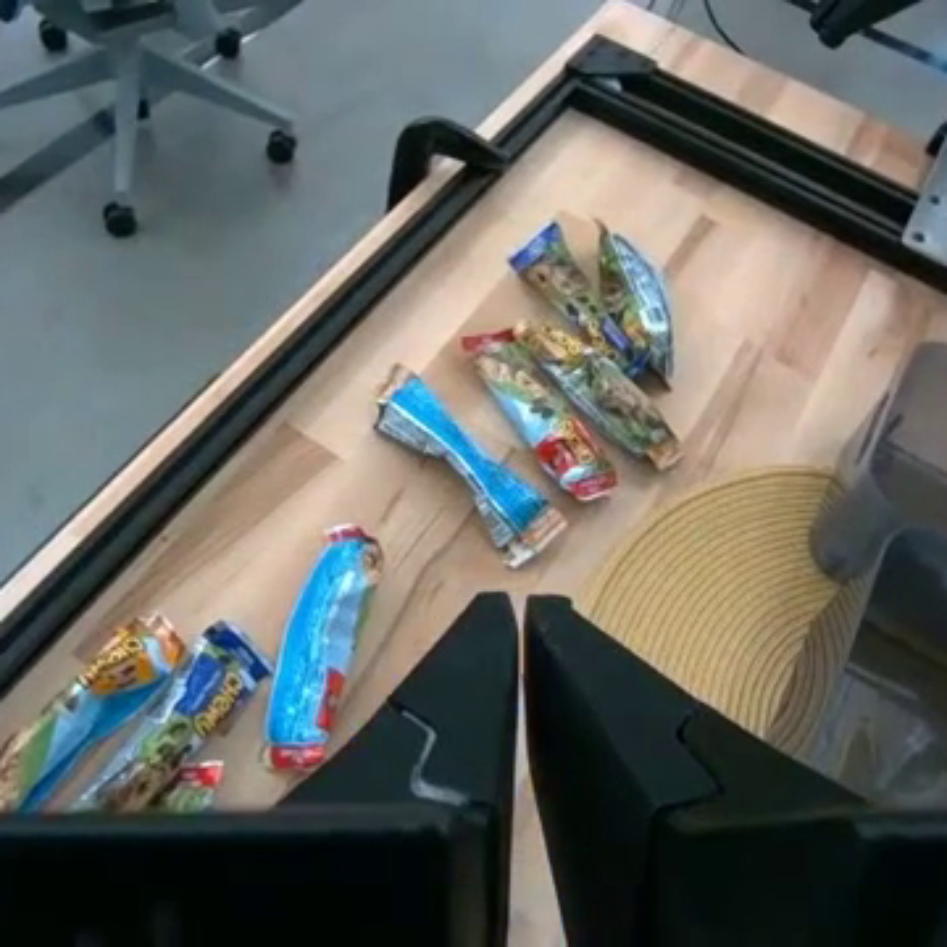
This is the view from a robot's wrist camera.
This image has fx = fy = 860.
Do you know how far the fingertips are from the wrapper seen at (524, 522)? 36.3 centimetres
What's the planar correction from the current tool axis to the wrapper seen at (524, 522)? right 3.4 centimetres; down 12.6 centimetres
